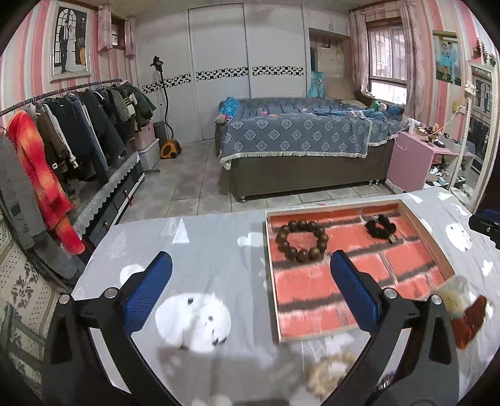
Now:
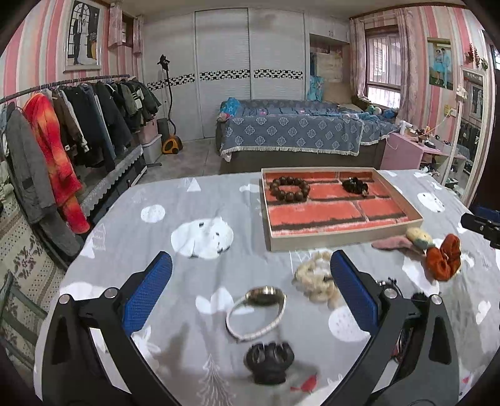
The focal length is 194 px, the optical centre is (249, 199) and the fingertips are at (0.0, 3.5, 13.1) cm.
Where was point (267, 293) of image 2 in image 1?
out of view
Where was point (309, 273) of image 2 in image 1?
[323, 375]
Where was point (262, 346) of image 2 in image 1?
out of view
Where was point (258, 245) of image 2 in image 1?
[262, 334]
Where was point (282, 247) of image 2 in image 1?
[293, 338]
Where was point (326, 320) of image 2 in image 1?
out of view
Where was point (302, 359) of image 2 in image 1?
out of view
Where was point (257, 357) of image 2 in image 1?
out of view
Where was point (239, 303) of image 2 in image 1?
out of view
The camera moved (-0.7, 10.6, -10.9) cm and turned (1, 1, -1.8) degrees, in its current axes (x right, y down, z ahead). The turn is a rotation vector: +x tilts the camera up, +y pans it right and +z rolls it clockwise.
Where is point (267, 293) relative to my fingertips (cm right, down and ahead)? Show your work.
In image 1: out of view, so can't triangulate
Depth ≈ 20.4 cm
Right of the camera ≈ 2.1 cm
Down from the camera ≈ 10.9 cm
From the fingertips = (right, down, depth) - fingertips = (2.1, 10.9, 20.4) - (0.0, 3.5, 13.1) = (2.1, 7.4, 7.3) cm
Between the fingers? no
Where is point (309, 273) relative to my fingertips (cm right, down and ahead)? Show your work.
In image 1: (323, 375)
Lens distortion: too large to triangulate
Depth ≈ 24.8 cm
Right of the camera ≈ 8.4 cm
Down from the camera ≈ 10.4 cm
From the fingertips = (right, down, depth) - fingertips = (8.4, 10.4, 24.8) - (0.0, 3.5, 13.1) = (8.4, 6.9, 11.7) cm
Between the fingers? no
